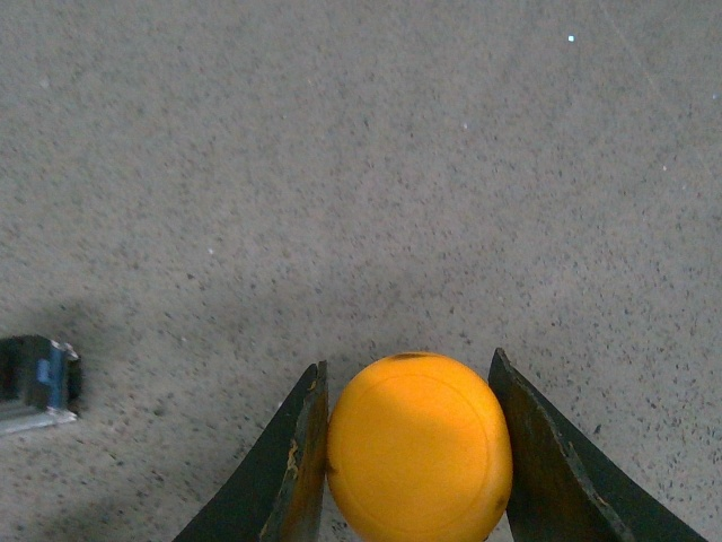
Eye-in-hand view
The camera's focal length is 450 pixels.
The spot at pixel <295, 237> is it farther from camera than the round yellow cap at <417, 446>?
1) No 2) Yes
2)
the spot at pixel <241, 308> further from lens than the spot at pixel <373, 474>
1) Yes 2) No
1)
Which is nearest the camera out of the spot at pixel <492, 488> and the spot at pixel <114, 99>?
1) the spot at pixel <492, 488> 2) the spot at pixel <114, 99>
1)
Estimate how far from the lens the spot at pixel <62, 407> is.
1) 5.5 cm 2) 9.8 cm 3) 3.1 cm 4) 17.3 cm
4)
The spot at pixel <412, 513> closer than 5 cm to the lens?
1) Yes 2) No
2)
